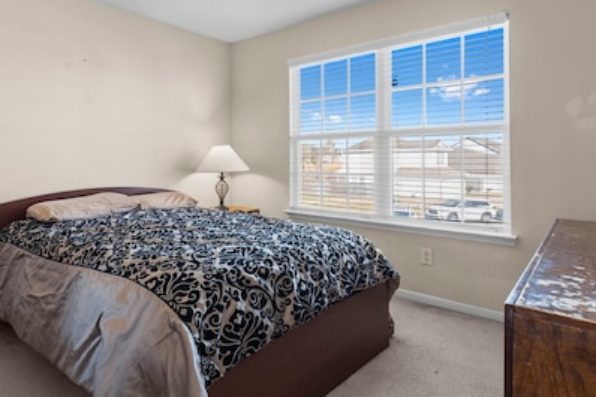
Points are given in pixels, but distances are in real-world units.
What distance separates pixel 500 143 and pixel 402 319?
1369 millimetres

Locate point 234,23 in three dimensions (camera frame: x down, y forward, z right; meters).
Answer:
(-1.66, 3.70, -0.61)

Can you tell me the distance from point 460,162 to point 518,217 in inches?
20.0

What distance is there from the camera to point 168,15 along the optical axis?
11.2 ft

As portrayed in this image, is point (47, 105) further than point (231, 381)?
Yes

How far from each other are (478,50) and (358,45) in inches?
35.3

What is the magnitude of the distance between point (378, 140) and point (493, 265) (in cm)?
121

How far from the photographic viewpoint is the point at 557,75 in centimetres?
276

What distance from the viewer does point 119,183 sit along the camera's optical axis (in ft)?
11.0

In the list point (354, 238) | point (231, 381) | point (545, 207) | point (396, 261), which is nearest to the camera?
point (231, 381)

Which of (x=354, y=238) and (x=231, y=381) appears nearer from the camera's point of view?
(x=231, y=381)

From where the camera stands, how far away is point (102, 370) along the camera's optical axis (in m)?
1.42

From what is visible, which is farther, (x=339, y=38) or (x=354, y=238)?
(x=339, y=38)

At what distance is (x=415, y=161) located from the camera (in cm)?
338

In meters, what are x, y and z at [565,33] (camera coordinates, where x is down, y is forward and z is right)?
(-1.01, 2.71, 1.59)

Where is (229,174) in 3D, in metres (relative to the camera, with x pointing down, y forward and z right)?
(-0.27, 4.46, -0.77)

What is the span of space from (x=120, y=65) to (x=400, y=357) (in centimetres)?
297

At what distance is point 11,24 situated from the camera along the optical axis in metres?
2.51

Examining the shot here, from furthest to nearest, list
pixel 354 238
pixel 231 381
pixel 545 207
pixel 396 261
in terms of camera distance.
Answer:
pixel 396 261
pixel 545 207
pixel 354 238
pixel 231 381

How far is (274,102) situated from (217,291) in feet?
9.39

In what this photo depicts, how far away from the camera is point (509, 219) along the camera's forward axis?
3.02 meters

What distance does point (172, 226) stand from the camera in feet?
7.98

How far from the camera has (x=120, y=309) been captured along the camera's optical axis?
1506 millimetres
